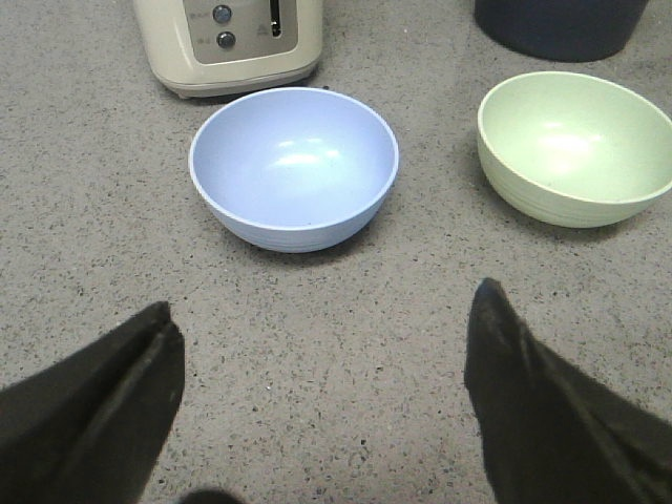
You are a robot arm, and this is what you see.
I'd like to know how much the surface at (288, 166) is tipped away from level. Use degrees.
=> 20
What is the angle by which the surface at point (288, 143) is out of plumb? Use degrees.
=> 44
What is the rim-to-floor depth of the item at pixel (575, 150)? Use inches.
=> 2.0
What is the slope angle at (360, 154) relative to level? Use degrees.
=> 62
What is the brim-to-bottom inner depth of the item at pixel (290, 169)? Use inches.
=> 1.9
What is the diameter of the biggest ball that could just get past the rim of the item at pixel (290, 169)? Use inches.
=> 5.0
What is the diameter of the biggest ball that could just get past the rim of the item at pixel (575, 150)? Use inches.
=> 5.0
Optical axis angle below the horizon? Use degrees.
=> 53
